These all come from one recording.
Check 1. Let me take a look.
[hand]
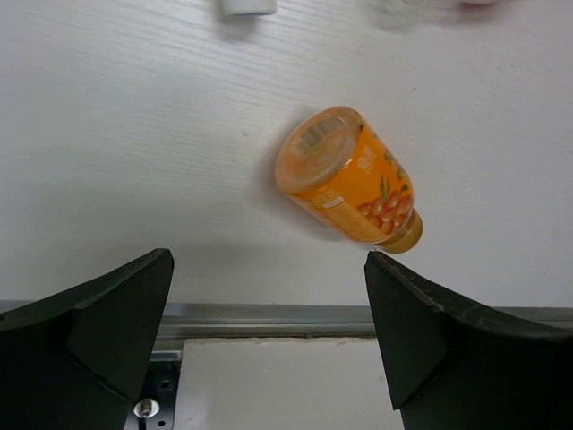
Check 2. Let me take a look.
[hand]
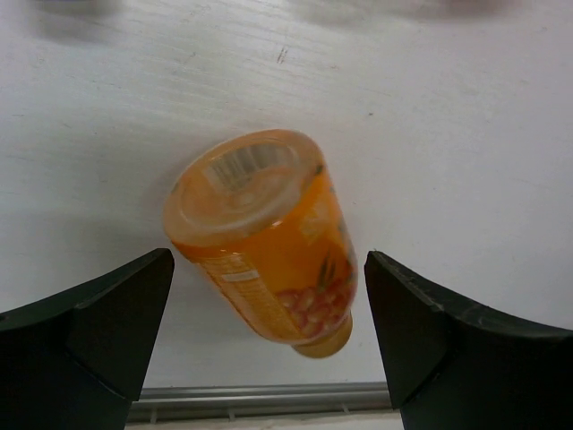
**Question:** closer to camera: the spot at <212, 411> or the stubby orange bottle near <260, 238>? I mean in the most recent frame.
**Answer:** The nearer one is the stubby orange bottle near <260, 238>.

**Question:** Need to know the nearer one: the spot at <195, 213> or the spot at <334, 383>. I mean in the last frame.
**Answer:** The spot at <195, 213>, it seems.

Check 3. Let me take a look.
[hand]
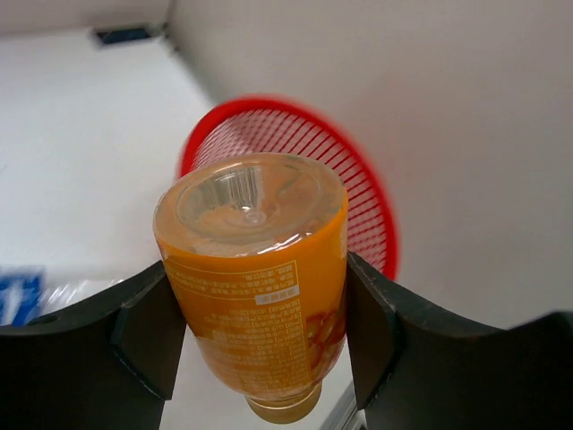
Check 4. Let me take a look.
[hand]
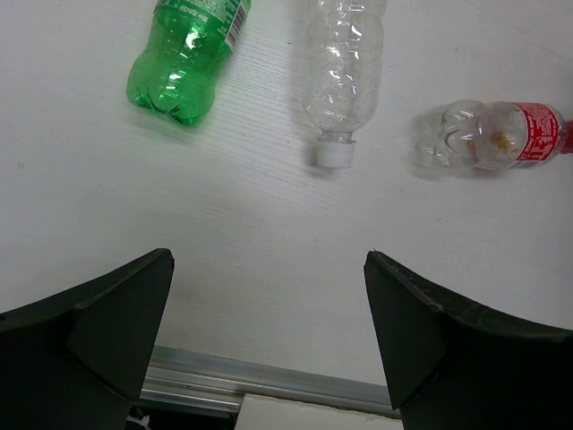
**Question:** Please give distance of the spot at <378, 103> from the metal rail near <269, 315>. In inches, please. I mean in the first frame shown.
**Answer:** Best guess: 7.4 inches.

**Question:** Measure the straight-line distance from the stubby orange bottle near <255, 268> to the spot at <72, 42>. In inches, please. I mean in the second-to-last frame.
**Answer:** It comes to 23.0 inches.

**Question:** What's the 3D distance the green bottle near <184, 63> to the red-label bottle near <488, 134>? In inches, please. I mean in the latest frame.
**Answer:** Close to 10.1 inches.

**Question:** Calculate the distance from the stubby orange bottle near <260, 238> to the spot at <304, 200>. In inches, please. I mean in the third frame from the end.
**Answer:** 0.8 inches

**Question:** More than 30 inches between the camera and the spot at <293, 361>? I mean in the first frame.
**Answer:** no

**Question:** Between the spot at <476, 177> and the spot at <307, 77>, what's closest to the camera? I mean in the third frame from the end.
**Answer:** The spot at <307, 77> sits closer.

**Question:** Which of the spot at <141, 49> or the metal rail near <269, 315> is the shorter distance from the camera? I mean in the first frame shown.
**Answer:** The spot at <141, 49>, it seems.

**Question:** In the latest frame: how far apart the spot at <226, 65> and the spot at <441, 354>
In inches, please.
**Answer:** Best guess: 11.2 inches.

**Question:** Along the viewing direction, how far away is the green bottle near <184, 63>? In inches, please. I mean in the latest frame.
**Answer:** It's about 9.7 inches away.

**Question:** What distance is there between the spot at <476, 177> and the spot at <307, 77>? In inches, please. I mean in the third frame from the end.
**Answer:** Looks like 4.7 inches.

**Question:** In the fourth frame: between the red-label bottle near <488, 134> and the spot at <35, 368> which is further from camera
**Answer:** The red-label bottle near <488, 134>.

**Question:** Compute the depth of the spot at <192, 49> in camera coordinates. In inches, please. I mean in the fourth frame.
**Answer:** It's 9.7 inches away.

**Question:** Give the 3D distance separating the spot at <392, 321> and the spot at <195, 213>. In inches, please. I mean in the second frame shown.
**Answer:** Looks like 3.1 inches.

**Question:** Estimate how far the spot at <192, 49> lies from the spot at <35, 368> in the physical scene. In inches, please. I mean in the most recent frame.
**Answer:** Approximately 9.1 inches.

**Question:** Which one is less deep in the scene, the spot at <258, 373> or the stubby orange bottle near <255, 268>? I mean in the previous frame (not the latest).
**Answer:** The stubby orange bottle near <255, 268> is closer to the camera.

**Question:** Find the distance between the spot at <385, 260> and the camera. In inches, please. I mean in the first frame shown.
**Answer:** Roughly 5.0 inches.

